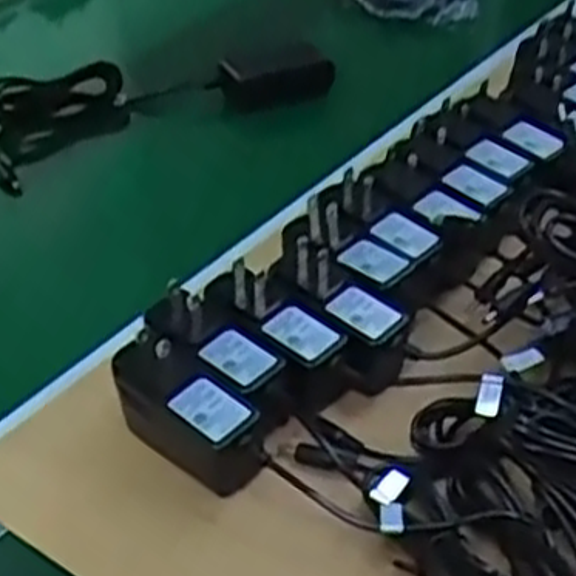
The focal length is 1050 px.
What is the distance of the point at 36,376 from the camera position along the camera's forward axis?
1092mm

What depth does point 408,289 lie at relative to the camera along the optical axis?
0.500m

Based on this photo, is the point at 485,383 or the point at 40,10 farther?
the point at 40,10

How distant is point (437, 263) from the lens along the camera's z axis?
20.92 inches

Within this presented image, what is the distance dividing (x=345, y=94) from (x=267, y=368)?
56.2cm

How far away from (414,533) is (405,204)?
0.674 ft

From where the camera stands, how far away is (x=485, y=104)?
1.998 ft

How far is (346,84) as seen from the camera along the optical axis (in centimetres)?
96.4

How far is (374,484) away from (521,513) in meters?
0.061

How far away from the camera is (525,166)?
1.892 ft

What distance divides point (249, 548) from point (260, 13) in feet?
2.246

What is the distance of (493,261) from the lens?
53.8 cm

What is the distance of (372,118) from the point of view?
3.220 ft

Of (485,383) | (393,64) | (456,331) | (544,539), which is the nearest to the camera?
(544,539)

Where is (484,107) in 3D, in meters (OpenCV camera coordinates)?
(0.112, -0.103, 0.606)

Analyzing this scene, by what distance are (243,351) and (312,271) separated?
55 mm

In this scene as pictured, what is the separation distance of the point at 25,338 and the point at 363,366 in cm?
67.4

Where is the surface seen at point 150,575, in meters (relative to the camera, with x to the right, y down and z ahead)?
(-0.056, 0.117, 0.424)

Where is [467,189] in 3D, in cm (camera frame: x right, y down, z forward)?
(9.5, -5.2, 55.8)

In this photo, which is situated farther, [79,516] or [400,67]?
[400,67]

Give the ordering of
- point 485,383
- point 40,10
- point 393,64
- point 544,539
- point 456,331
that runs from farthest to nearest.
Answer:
1. point 40,10
2. point 393,64
3. point 456,331
4. point 485,383
5. point 544,539

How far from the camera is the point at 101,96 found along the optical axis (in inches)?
29.88

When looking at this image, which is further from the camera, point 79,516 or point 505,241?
point 505,241
